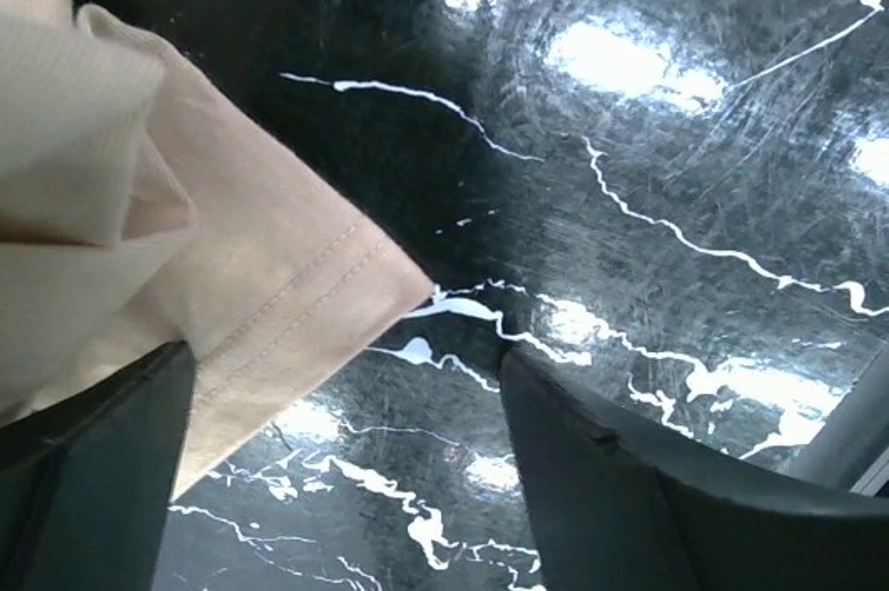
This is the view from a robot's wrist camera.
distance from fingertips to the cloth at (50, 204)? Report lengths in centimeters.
7.1 centimeters.

